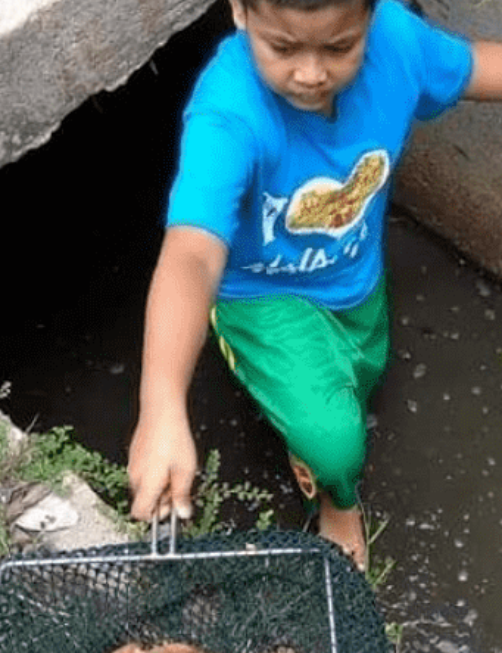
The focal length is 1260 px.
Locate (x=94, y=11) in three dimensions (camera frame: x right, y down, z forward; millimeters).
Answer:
(-346, -705, 2947)

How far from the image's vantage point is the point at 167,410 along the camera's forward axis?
2.12m

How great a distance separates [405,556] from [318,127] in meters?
1.27

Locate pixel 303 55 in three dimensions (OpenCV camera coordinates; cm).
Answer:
(10, -48, 227)

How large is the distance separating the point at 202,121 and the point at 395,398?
1.41m

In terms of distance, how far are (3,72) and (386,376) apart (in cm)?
140

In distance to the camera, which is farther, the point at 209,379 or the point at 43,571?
the point at 209,379

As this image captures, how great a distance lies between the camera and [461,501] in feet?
11.0

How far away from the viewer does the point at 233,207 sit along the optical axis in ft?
7.81

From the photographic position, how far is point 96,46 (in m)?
3.01

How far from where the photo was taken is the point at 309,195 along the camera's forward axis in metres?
2.65

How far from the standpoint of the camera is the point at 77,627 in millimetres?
2241

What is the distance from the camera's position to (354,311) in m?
3.04

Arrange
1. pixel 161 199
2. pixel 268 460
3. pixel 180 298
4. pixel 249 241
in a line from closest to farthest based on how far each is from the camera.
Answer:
1. pixel 180 298
2. pixel 249 241
3. pixel 268 460
4. pixel 161 199

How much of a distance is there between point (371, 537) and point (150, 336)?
51.3 inches

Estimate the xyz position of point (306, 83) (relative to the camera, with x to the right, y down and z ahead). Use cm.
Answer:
(10, -43, 229)

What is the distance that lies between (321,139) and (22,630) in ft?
3.66

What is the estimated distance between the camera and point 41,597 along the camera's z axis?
2.27m

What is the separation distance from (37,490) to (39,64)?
1005 mm

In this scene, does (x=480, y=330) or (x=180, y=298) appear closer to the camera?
(x=180, y=298)

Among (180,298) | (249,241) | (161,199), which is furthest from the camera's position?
(161,199)

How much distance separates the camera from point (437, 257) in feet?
13.0

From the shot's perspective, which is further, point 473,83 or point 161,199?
point 161,199
